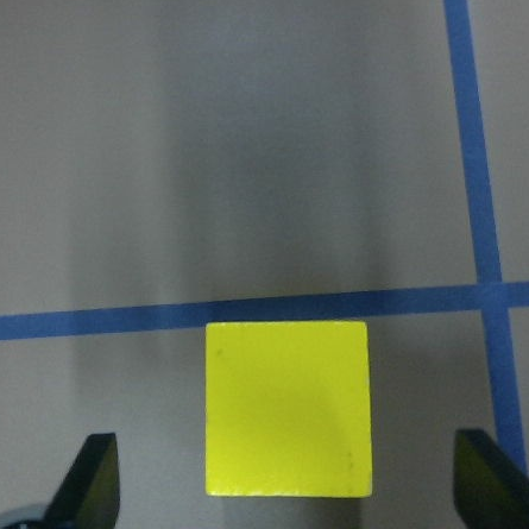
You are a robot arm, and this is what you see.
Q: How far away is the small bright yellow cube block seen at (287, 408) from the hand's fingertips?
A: 1.1 cm
